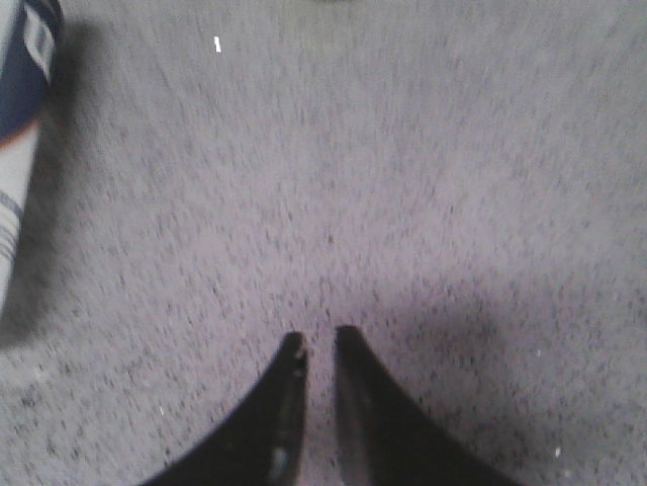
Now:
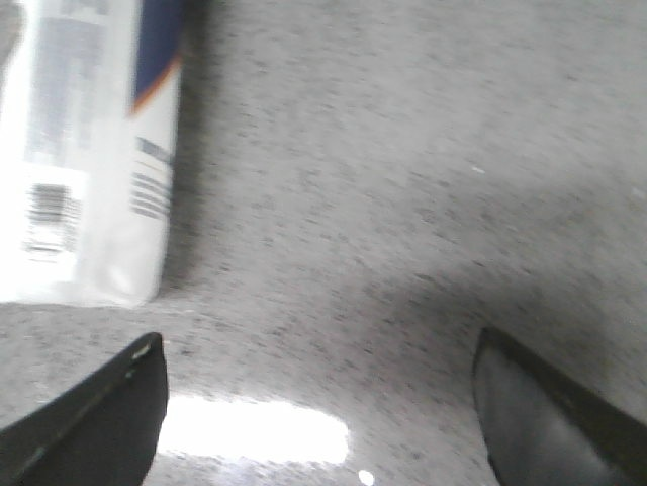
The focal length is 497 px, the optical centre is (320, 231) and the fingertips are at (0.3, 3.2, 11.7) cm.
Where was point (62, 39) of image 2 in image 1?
out of view
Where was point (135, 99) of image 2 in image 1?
out of view
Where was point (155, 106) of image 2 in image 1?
[7, 159]
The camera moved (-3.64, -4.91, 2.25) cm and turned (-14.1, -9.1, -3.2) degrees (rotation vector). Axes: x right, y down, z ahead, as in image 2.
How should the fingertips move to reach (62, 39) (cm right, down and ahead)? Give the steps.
Match in image 1: out of view, so can't triangulate
Depth by eye: about 21.5 cm
Right of the camera: about -11.0 cm
Down from the camera: about -8.2 cm
Offset = (right, down, depth) - fingertips = (-11.0, -8.2, 21.5) - (0.3, 3.2, 11.7) = (-11.3, -11.4, 9.8) cm
Would the fingertips close on that exact spot? no
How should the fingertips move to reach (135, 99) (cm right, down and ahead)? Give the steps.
Match in image 1: out of view, so can't triangulate
Depth by eye: about 22.3 cm
Right of the camera = (x - centre x) * depth / focal length = (135 - 320) * 22.3 / 497 = -8.3 cm
Down from the camera = (y - centre y) * depth / focal length = (99 - 231) * 22.3 / 497 = -5.9 cm
Offset = (right, down, depth) - fingertips = (-8.3, -5.9, 22.3) - (0.3, 3.2, 11.7) = (-8.6, -9.1, 10.6) cm
Would the fingertips close on that exact spot? no
